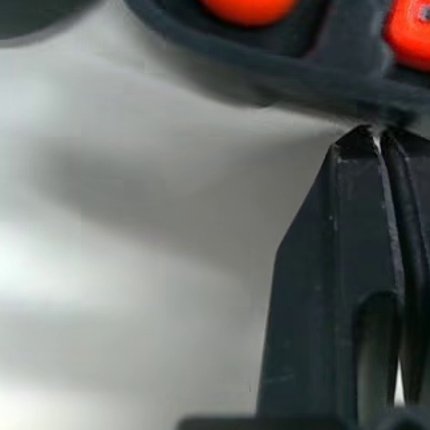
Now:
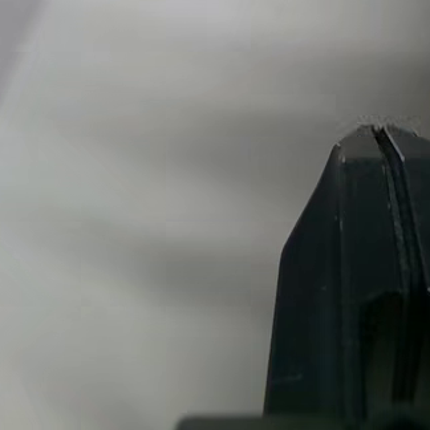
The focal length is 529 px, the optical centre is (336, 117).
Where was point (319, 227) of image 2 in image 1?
on the gripper
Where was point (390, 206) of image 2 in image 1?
on the gripper
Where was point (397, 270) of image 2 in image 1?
on the gripper
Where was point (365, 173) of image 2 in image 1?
on the gripper
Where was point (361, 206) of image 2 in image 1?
on the gripper
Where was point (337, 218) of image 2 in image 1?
on the gripper
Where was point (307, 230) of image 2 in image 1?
on the gripper
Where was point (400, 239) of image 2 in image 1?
on the gripper
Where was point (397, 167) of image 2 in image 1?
on the gripper
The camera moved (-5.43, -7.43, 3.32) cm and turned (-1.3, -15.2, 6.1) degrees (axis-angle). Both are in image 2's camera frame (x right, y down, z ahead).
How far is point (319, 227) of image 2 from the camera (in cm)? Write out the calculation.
Same point in image 1: it moves with the camera, so can't triangulate
Depth by eye ≈ 6.8 cm
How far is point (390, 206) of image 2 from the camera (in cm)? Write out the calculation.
Same point in image 1: it moves with the camera, so can't triangulate
Depth by eye ≈ 6.9 cm
